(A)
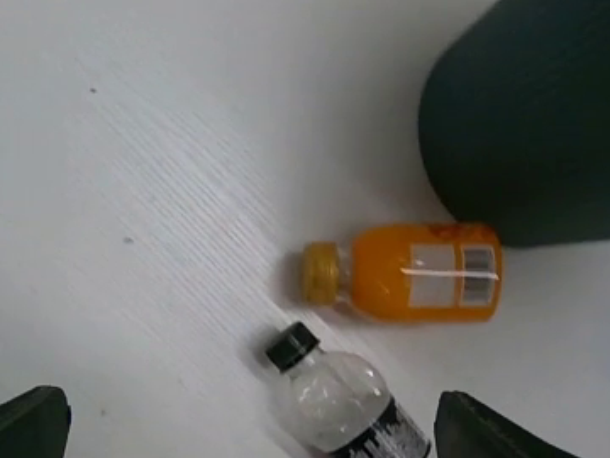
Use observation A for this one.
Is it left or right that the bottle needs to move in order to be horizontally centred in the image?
left
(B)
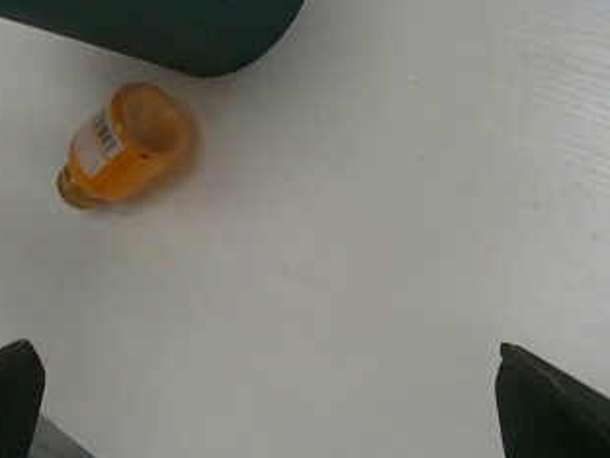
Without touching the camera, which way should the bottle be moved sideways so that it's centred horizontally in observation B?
right
